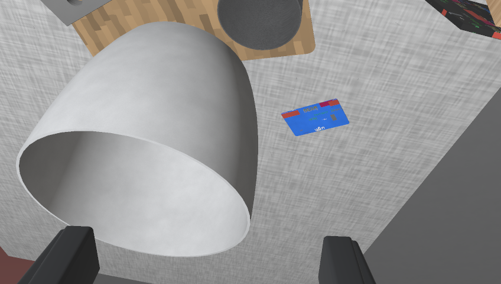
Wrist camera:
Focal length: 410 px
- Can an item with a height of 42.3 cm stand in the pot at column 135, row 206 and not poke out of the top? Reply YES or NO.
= NO
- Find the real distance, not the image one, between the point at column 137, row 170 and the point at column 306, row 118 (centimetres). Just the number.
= 26.0
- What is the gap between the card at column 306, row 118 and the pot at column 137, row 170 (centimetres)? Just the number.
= 5.1
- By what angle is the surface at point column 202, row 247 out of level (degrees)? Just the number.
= 90
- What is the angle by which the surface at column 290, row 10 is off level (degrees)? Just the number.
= 85
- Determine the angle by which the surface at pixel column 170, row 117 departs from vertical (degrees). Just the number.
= 2
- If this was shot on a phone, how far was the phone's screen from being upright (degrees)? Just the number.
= 39
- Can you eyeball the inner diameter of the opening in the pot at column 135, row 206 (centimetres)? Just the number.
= 24.9
